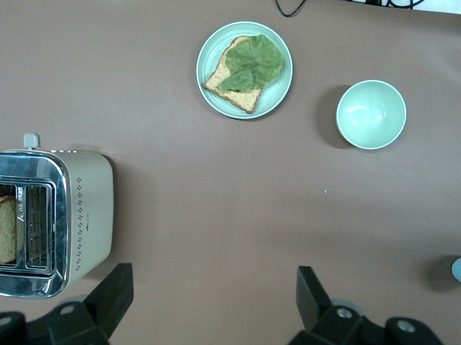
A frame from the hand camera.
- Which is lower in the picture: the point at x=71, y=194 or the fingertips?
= the fingertips
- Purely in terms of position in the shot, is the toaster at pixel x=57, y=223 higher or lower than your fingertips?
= higher
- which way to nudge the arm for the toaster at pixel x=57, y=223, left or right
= left
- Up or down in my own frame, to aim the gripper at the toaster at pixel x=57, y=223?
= down
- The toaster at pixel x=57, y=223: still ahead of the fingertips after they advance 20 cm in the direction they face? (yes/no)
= yes
